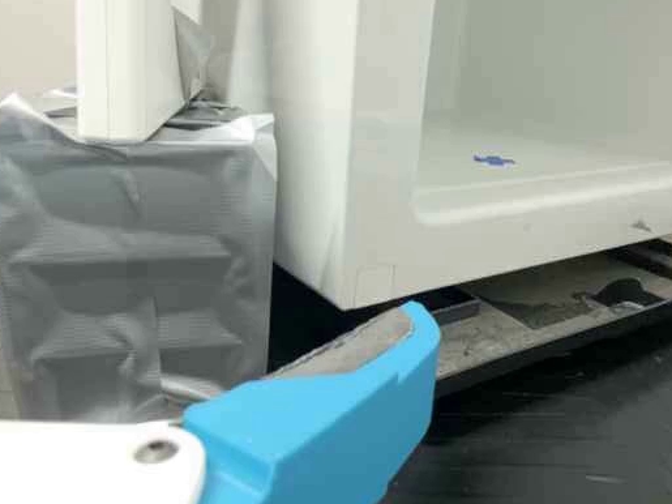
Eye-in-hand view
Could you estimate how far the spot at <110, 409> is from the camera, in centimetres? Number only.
22.3
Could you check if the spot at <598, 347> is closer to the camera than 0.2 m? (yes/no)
no
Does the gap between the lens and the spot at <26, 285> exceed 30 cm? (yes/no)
no
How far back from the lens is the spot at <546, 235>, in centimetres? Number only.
27.8
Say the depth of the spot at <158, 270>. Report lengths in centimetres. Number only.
20.5
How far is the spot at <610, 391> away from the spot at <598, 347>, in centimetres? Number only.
3.4
